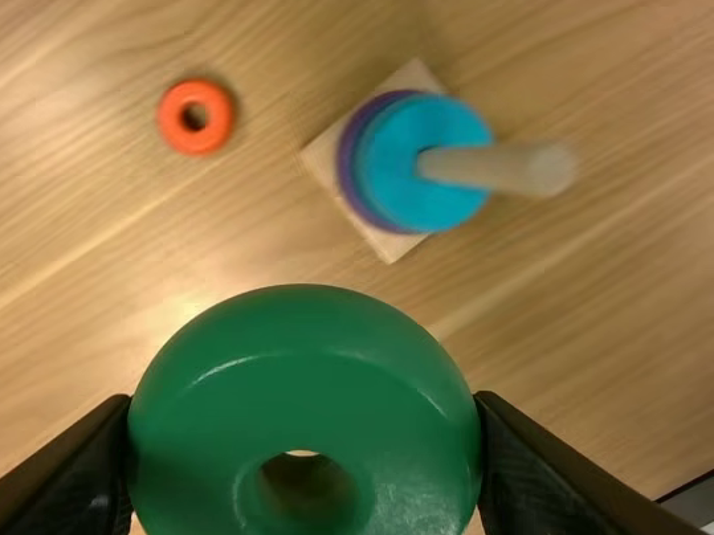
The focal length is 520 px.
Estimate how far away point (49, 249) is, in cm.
31.8
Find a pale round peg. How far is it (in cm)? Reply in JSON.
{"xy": [538, 170], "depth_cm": 12.7}
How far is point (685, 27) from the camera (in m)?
0.301
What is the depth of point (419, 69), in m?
0.283
